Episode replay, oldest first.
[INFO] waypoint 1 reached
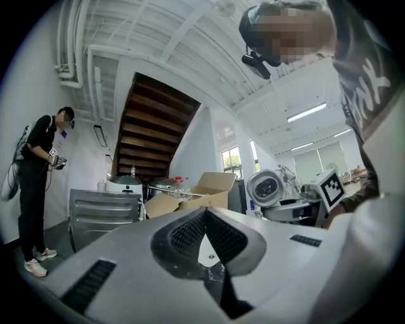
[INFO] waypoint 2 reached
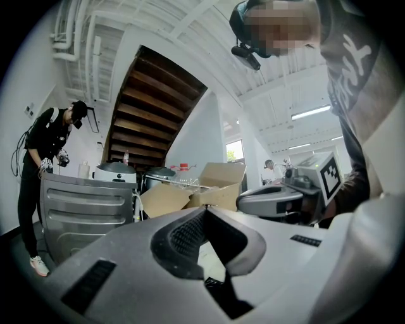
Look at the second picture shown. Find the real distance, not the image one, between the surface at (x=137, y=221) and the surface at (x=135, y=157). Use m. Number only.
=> 1.98
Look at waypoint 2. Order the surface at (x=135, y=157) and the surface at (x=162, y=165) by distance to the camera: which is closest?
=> surface at (x=135, y=157)
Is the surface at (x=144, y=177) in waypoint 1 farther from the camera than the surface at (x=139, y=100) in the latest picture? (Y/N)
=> Y
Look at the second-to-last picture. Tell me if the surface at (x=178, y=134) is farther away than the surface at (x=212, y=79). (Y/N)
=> Y
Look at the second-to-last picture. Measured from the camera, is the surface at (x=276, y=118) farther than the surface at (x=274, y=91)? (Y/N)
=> Y
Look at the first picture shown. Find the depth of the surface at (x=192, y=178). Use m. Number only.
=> 1.79
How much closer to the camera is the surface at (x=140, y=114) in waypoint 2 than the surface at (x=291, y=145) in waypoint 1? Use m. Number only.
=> 2.71
